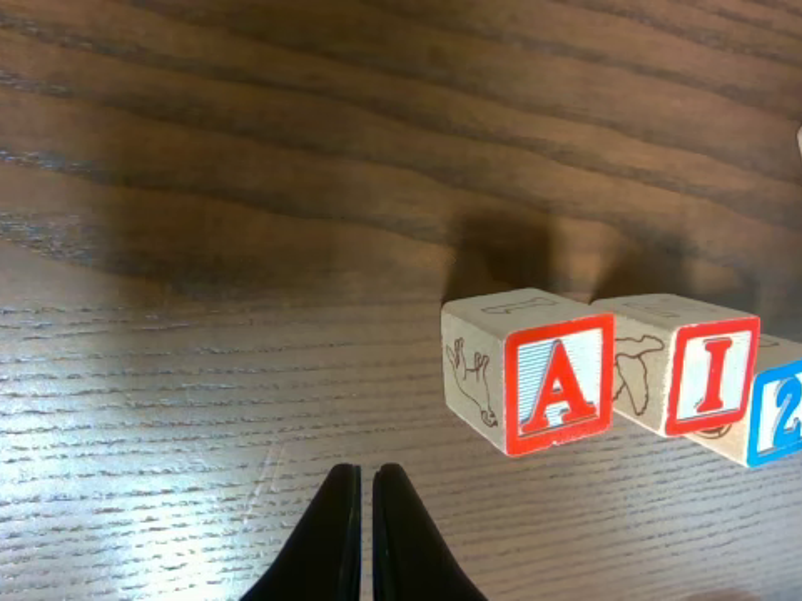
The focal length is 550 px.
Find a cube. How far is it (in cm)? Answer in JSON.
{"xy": [528, 339], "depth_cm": 11.6}
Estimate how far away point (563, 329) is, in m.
0.12
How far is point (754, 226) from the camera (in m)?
0.17
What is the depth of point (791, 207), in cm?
17.8
